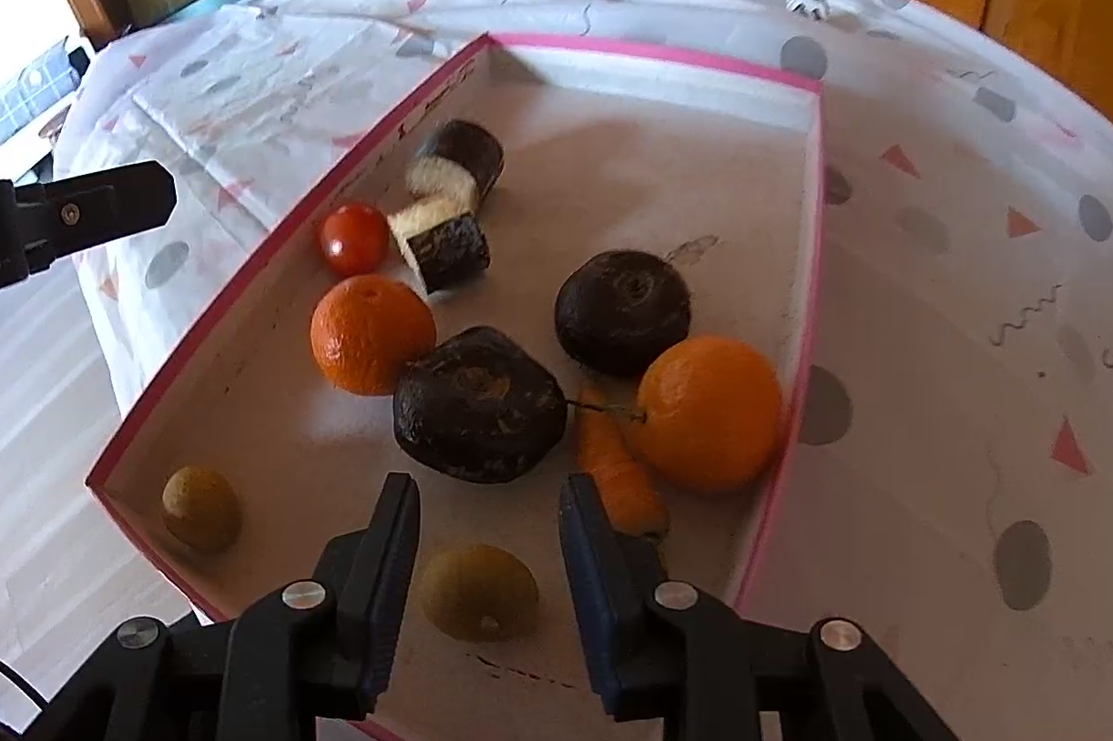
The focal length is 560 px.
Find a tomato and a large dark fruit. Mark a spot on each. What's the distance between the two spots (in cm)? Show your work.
Tomato: pixel (355, 232), depth ≈ 20.4 cm
Large dark fruit: pixel (477, 409), depth ≈ 14.2 cm
Gap across the image ≈ 7.4 cm
Depth gap = 20.4 - 14.2 = 6.2 cm
Distance = sqrt(gap across the image^2 + depth gap^2) = sqrt(7.4^2 + 6.2^2) = 9.7 cm
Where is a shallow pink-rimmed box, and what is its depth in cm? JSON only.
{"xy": [694, 157], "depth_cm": 23.0}
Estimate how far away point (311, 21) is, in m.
0.454
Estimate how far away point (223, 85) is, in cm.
40.6
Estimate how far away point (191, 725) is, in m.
0.060
